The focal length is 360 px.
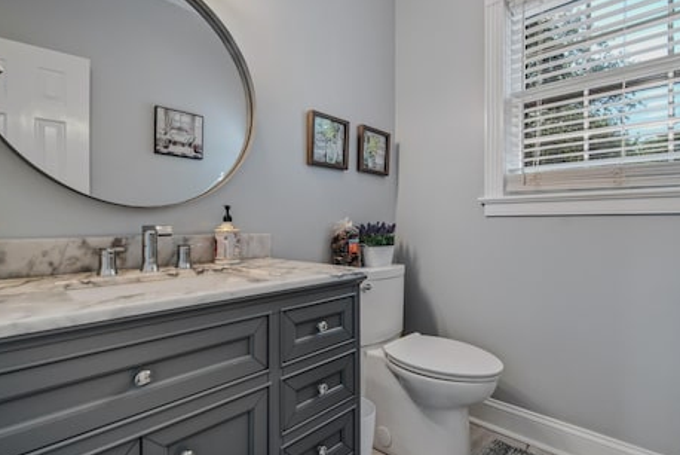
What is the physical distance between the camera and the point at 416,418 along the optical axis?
1.50 m

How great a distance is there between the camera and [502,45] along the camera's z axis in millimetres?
1741

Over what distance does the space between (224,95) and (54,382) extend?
1101mm

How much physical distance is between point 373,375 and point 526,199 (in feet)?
3.60

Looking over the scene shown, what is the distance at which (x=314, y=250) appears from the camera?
1747 mm

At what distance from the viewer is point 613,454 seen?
140 cm

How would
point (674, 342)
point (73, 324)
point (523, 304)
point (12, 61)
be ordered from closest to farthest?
1. point (73, 324)
2. point (12, 61)
3. point (674, 342)
4. point (523, 304)

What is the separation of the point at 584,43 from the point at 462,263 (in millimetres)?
1176

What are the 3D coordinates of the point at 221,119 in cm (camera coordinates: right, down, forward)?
(-44, -41, 140)

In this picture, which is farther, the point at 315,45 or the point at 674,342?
the point at 315,45

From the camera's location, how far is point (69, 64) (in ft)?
3.57

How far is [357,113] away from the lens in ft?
6.41

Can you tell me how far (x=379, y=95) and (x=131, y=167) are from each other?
4.59 feet

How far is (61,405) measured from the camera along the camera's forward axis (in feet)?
2.03

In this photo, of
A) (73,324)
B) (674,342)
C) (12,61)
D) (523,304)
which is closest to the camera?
(73,324)

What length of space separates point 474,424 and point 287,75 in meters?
1.96

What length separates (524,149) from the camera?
1.75 meters

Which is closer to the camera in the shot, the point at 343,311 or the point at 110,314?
the point at 110,314

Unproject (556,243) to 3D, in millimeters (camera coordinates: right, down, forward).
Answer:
(1002, 72, 1577)

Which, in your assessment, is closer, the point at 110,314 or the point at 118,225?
the point at 110,314

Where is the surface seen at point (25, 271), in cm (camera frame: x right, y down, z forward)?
(-82, 12, 100)

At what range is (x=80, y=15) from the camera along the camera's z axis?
1117 mm

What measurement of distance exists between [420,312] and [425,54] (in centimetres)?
151
